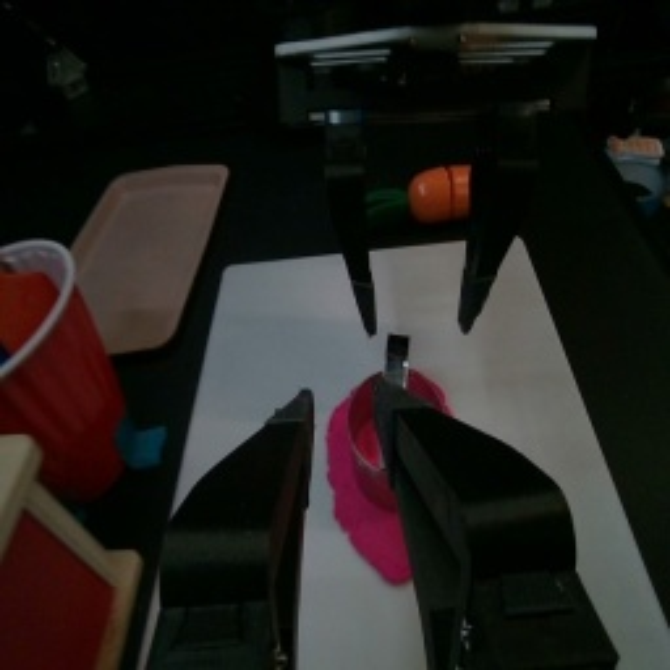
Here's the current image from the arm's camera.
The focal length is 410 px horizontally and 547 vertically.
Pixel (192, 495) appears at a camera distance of 3.2 in.
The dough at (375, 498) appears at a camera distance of 9.7 in.
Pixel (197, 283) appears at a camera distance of 15.3 in.
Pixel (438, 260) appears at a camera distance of 14.5 in.
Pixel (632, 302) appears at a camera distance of 12.6 in.
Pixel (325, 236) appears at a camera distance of 15.9 in.
